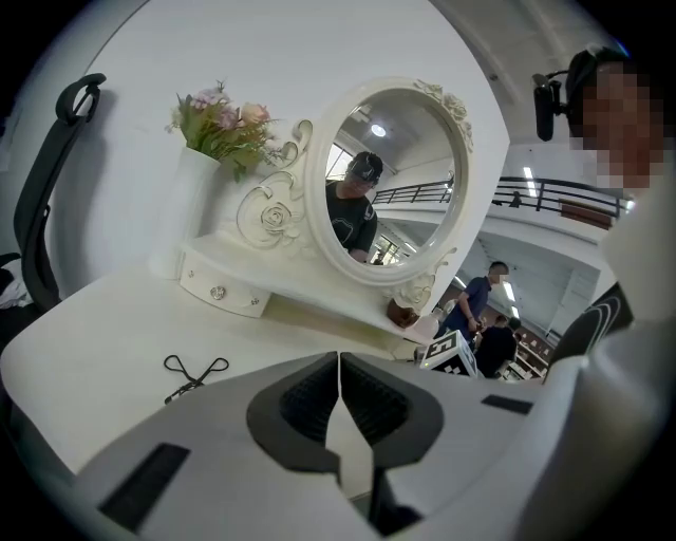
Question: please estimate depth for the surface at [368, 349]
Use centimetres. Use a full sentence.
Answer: The distance between the lens and the surface at [368, 349] is 41.3 centimetres.

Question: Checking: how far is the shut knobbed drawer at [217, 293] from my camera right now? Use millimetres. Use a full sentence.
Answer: Seen from the camera, the shut knobbed drawer at [217, 293] lies at a depth of 239 millimetres.

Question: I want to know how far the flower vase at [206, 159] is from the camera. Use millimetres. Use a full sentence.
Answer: The distance from the camera to the flower vase at [206, 159] is 185 millimetres.

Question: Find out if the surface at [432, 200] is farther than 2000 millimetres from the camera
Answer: Yes

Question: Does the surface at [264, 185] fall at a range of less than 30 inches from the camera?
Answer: Yes

